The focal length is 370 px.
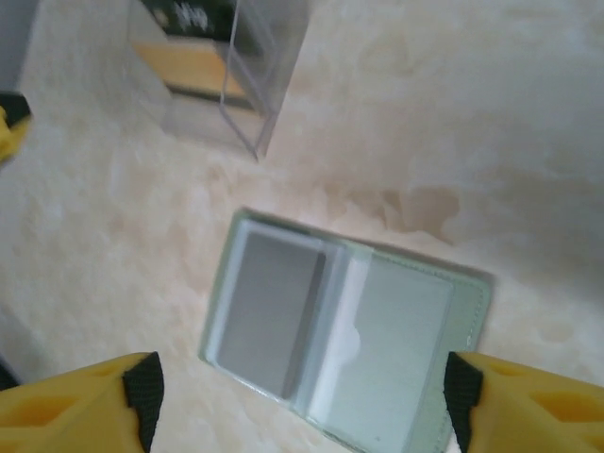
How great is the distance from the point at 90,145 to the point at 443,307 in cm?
34.7

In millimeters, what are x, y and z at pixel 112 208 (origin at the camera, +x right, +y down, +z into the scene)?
(-167, -20, 326)

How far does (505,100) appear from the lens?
17.5 centimetres

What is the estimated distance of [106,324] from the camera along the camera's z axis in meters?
0.314

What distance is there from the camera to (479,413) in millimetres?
80

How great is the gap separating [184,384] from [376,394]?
0.144 m

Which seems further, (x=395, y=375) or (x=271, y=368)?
(x=271, y=368)

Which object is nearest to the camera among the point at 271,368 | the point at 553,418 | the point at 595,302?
the point at 553,418

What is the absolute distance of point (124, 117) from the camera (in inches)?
13.05

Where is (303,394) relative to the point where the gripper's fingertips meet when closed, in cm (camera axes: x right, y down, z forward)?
(0.0, 5.6, 11.3)

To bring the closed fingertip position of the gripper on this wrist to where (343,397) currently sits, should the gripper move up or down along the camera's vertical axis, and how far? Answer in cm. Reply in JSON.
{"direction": "down", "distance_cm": 5.3}

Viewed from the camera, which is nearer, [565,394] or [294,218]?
[565,394]

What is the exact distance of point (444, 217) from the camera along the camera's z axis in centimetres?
18.4

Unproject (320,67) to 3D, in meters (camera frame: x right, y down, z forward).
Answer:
(0.011, -0.102, 0.231)

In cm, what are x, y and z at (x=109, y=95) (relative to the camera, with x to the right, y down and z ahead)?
(-18.2, -12.7, 34.7)

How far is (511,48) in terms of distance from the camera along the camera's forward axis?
0.176m

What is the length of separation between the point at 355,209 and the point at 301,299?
0.059m

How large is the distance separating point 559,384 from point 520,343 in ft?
0.344

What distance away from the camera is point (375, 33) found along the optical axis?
0.214 metres

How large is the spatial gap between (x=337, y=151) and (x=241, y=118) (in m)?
0.082

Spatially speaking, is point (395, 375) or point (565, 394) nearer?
point (565, 394)

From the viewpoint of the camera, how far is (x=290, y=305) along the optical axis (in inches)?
8.36

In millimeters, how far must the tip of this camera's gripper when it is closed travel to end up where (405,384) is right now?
108

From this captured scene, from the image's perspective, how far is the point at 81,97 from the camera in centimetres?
37.3

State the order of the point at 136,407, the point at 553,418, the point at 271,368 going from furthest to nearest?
the point at 271,368 > the point at 136,407 > the point at 553,418

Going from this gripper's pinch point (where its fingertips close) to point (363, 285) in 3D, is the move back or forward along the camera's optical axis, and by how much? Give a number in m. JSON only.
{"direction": "forward", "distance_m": 0.102}

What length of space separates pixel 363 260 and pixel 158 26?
22.5cm
